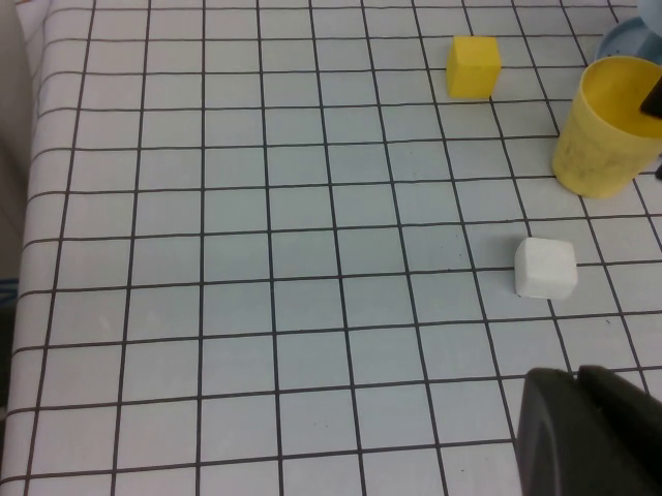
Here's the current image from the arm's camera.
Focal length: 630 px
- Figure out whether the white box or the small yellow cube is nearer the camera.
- The white box.
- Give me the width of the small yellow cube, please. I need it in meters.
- 0.054 meters.
